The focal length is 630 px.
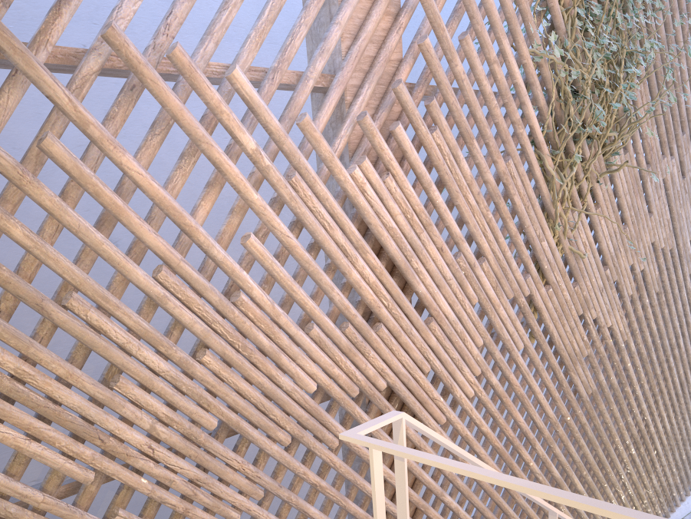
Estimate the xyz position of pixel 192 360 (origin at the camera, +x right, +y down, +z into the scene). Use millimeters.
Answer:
(-332, 206, 1379)

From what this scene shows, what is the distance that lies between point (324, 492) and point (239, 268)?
646mm

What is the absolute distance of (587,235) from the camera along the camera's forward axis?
284 centimetres

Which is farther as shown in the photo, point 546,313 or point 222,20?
point 546,313

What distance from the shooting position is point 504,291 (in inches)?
93.5

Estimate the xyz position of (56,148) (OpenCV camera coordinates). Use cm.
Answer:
(-49, -18, 121)

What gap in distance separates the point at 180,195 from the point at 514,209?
1.53m

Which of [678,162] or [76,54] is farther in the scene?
[678,162]

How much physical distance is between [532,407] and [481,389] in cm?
43

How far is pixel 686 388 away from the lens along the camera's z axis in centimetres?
413

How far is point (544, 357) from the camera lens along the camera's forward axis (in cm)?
276

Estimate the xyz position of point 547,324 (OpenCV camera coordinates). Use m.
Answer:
(0.81, 0.25, 2.63)

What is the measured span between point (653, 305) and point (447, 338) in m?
1.95

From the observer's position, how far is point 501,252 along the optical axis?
2.33m

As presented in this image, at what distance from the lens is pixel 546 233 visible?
8.43 feet

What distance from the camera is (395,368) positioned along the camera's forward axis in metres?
1.91

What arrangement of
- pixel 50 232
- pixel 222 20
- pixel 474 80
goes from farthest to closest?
pixel 474 80, pixel 222 20, pixel 50 232

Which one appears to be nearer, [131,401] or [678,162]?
[131,401]

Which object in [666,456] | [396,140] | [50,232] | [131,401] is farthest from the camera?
[666,456]

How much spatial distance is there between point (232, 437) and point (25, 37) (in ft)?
6.04

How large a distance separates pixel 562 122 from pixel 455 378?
3.38 feet

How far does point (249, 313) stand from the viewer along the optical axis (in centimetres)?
151

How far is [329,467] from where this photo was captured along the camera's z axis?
176 cm
